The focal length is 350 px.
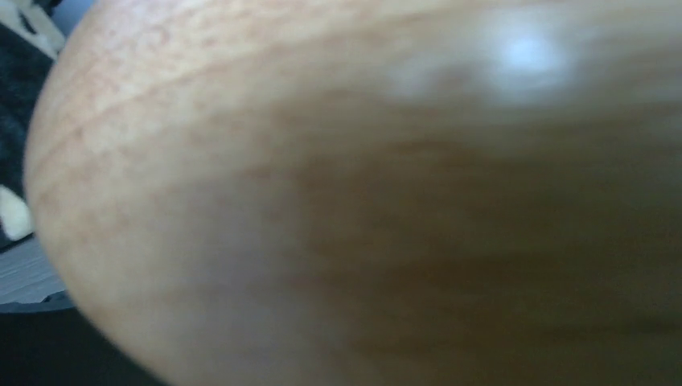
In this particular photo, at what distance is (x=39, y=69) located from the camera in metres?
0.304

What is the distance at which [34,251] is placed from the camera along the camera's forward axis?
325mm

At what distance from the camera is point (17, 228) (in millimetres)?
320

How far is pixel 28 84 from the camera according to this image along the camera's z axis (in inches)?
11.90

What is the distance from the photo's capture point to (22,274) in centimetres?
30.5
